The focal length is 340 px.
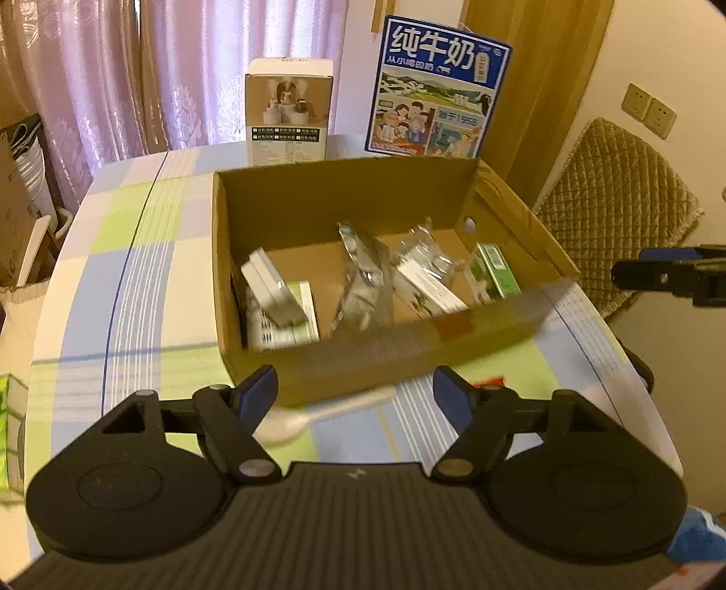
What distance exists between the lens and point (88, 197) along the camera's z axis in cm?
45.8

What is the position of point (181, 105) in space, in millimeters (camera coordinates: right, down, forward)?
(-727, -760, 1117)

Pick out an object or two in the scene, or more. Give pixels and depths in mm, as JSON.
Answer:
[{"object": "checked tabletop", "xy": [135, 253], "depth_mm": 396}, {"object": "green carton", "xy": [497, 269], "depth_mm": 381}, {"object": "white box", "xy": [272, 290], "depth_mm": 286}, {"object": "white spoon", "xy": [317, 415], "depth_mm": 302}, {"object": "open cardboard box", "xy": [290, 204], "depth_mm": 377}]

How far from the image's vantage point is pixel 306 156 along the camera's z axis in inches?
20.71

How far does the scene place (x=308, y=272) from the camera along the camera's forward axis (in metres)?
0.412

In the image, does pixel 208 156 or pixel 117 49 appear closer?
pixel 208 156

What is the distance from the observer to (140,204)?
461 millimetres

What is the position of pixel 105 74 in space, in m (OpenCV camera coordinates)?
(-0.993, -0.842, 0.845)

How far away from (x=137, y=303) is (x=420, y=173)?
0.384m

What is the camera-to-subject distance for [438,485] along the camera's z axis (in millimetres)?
55

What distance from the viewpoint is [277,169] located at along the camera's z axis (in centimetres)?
33.5

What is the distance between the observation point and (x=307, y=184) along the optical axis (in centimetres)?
36.4

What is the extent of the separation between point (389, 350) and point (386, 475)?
0.663ft

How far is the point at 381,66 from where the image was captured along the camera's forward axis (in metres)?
0.499

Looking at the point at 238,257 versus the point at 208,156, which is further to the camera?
the point at 208,156

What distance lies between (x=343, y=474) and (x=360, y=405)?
0.266m

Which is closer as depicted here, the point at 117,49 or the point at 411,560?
the point at 411,560

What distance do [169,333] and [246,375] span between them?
174 mm
